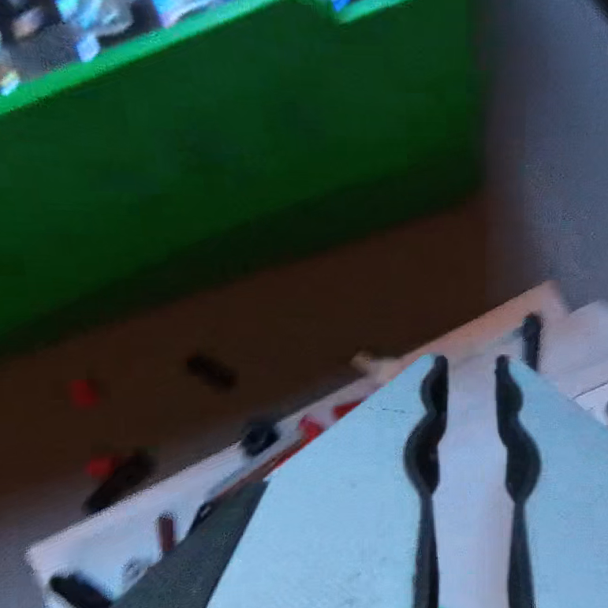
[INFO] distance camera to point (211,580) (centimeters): 8.0
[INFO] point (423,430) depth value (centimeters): 10.5
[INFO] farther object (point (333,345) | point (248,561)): point (333,345)
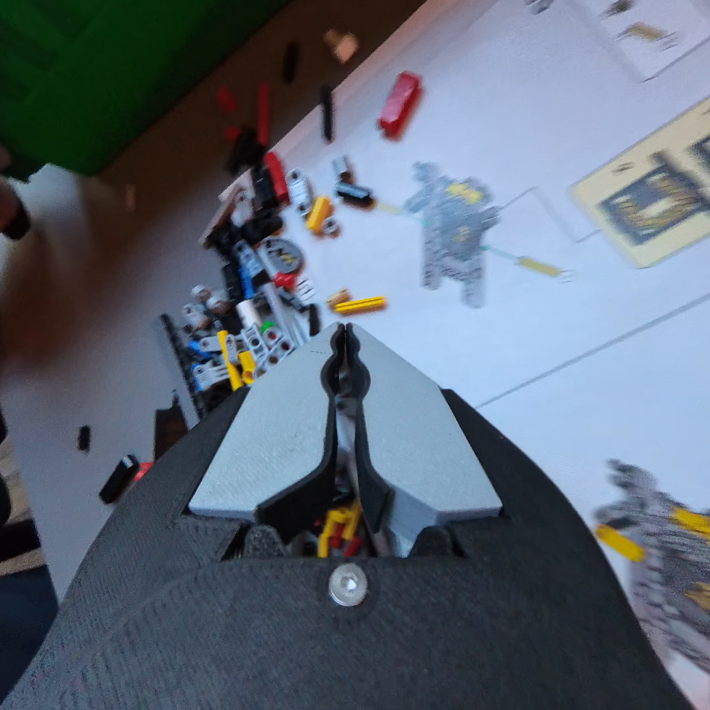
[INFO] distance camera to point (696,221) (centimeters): 10.9
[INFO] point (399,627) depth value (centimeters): 4.5
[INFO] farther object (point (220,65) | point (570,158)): point (220,65)
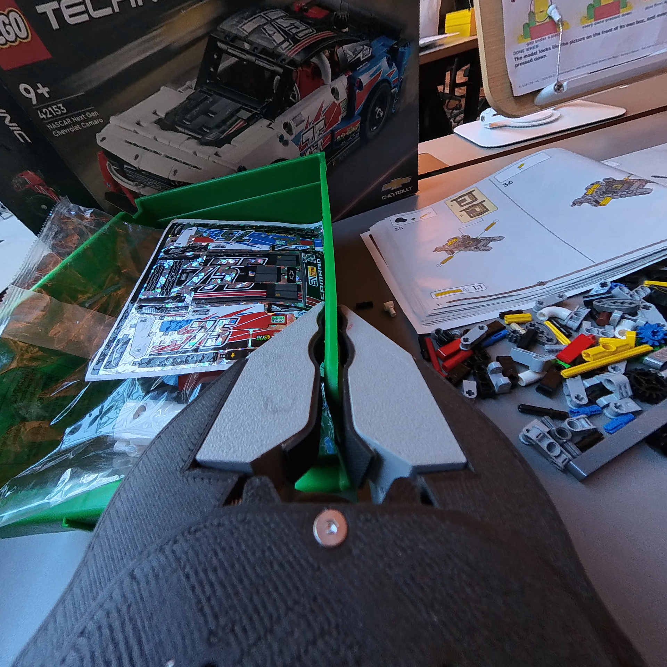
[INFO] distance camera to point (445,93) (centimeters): 194.5
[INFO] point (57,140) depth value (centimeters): 25.5
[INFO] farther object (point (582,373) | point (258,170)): point (258,170)
